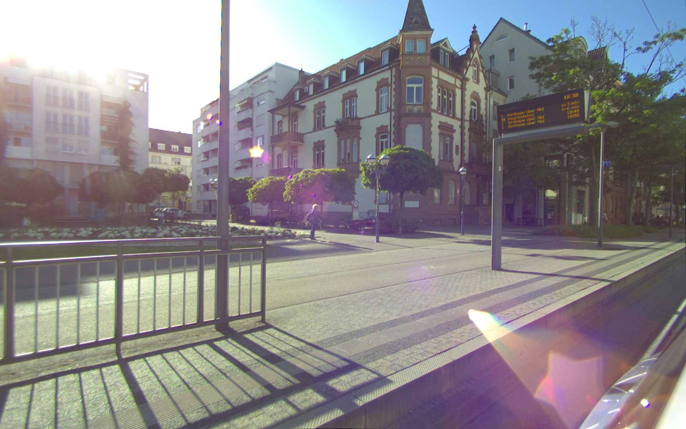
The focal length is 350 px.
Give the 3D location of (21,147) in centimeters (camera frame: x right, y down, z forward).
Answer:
(-3452, -662, 3859)

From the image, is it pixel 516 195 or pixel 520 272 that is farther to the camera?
pixel 516 195

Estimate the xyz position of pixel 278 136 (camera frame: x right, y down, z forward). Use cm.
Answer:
(-684, -814, 4080)

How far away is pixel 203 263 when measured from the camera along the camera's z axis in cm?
960

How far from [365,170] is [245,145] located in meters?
37.1

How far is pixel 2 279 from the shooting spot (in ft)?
23.8

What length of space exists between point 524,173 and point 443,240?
18.5 metres

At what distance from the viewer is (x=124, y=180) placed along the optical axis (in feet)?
90.9

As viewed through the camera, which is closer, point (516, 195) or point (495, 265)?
point (495, 265)

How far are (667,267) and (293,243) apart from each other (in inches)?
449

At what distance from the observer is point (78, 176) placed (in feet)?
140

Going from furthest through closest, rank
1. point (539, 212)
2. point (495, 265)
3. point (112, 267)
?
point (539, 212) → point (112, 267) → point (495, 265)

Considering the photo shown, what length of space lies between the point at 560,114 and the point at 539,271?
2.99 m

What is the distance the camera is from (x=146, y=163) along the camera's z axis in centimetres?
7845

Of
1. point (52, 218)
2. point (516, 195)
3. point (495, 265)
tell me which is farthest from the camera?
point (516, 195)

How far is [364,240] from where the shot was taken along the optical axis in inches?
629

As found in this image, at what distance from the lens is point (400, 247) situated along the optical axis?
14011mm

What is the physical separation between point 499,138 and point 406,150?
12802 mm

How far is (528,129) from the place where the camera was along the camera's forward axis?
7411 millimetres

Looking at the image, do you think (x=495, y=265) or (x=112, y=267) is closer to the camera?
(x=495, y=265)

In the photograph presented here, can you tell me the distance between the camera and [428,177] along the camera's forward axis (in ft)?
65.4

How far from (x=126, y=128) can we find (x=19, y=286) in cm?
4459

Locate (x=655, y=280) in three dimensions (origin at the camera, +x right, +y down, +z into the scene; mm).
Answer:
(6574, 1406, 7367)
